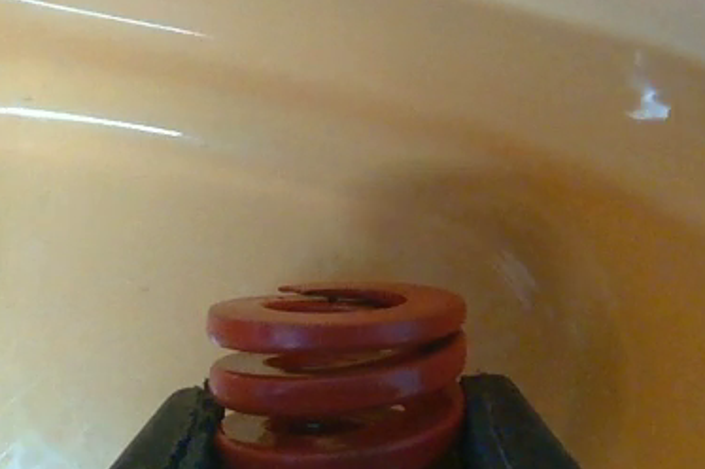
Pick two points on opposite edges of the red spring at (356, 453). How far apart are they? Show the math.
Physical size ~ 2.5 cm
Edges: (222, 456), (452, 452)
Size in the image = sqrt((452 - 222)**2 + (456 - 452)**2) = 230 px
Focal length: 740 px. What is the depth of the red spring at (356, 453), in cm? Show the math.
Depth = focal length * physical size / size in the image = 740 * 2.5 / 230 = 8.0 cm
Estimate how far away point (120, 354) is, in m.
0.12
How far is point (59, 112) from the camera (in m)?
0.11
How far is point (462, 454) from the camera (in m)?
0.08
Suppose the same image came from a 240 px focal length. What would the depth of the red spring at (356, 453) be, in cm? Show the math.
Depth = focal length * physical size / size in the image = 240 * 2.5 / 230 = 2.6 cm
